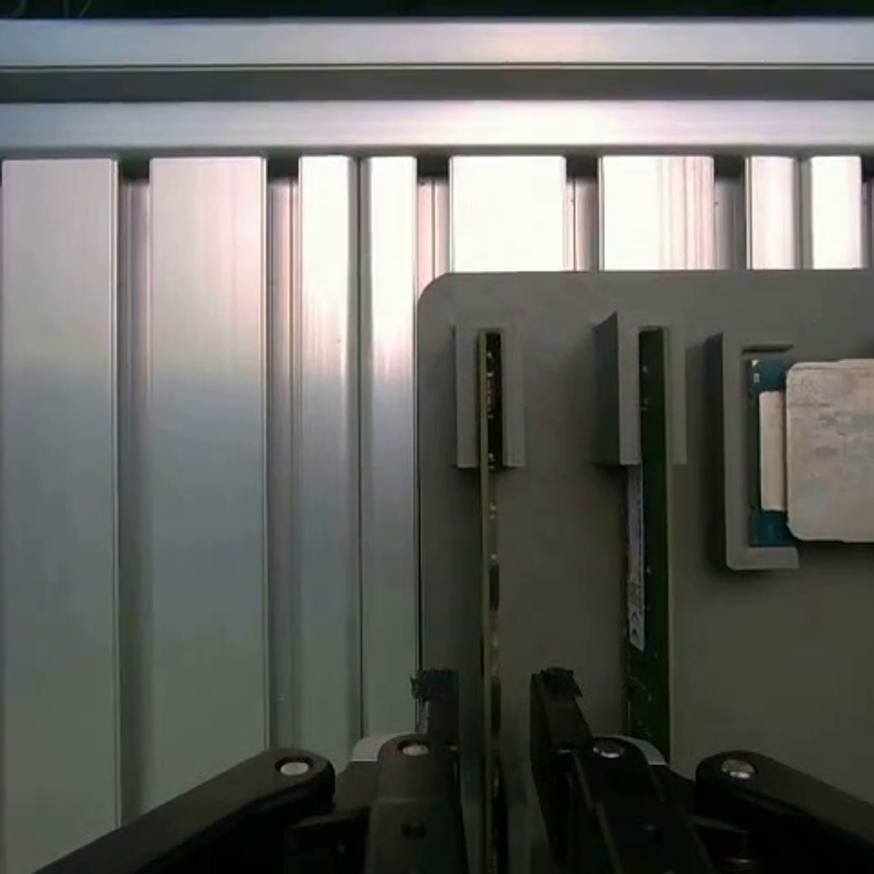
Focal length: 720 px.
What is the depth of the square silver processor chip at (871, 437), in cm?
17.0
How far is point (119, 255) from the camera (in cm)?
19.1
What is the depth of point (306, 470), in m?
0.190
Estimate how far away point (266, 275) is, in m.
0.191
